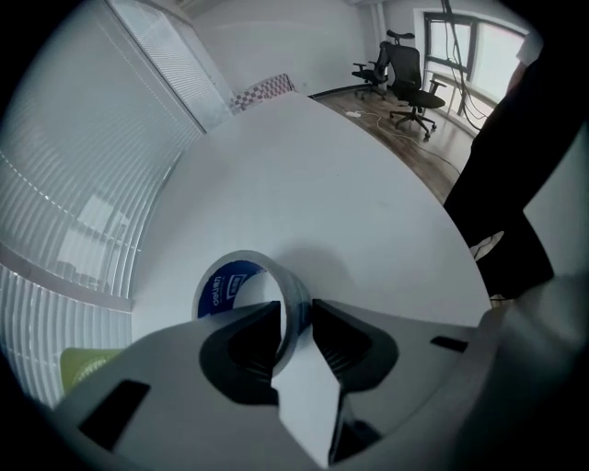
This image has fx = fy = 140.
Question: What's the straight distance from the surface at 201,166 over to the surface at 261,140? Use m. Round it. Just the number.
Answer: 0.21

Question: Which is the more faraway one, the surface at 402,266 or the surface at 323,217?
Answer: surface at 323,217

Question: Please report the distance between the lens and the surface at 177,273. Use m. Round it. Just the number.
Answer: 0.18

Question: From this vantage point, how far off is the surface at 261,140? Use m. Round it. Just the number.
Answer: 0.26

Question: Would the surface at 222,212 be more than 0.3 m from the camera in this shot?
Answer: Nope

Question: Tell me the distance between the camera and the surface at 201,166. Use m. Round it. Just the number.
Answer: 0.33

